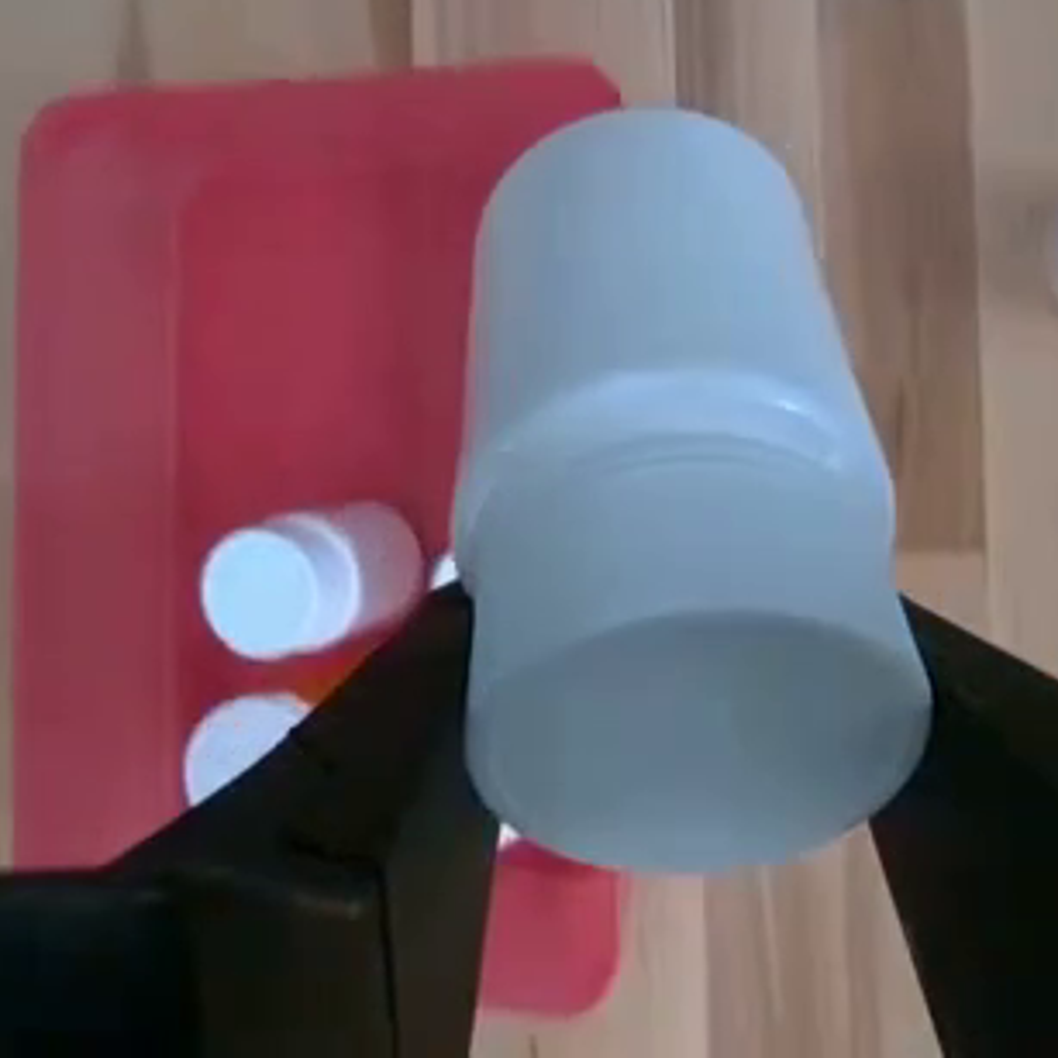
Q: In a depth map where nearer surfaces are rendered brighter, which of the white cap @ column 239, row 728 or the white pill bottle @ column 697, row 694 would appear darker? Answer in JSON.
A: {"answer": "the white cap"}
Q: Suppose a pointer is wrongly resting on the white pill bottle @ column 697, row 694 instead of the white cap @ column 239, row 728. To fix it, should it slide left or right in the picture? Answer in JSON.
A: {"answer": "left"}
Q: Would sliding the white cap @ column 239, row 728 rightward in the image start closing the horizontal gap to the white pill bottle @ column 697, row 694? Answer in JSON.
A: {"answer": "yes"}
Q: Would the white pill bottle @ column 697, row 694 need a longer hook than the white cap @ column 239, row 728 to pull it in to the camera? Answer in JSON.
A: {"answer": "no"}
